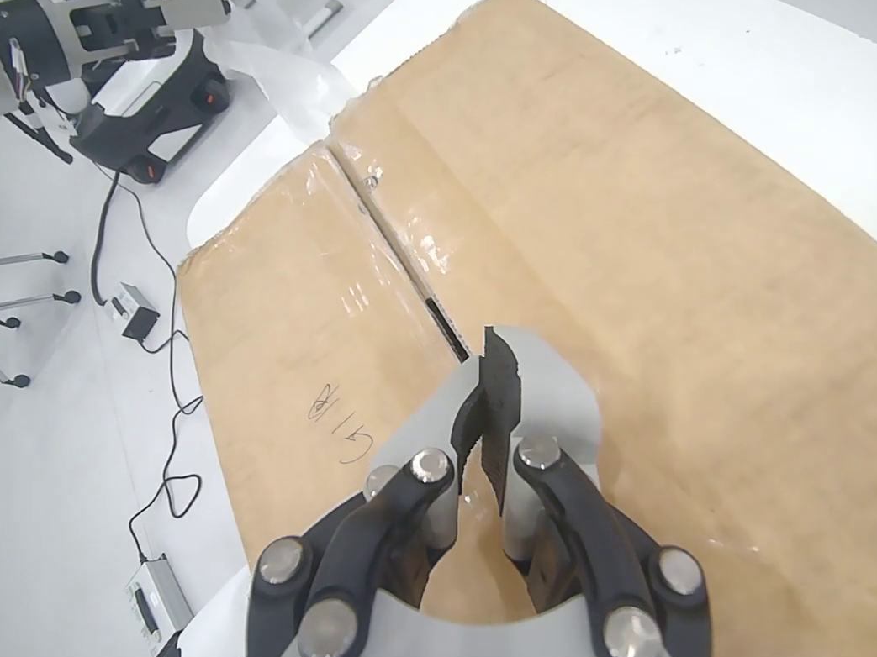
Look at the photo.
I'm curious how wide the small power brick at (129, 307) is. Use m. No need to be exact. Return JSON.
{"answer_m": 0.15}
How far into the scene is the small power brick at (129, 307), counting from the camera? Use m. No need to be exact. Return JSON.
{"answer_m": 1.39}
Depth to the cardboard box at (805, 421), please. Use m. No need to be exact. Return JSON.
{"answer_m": 0.10}
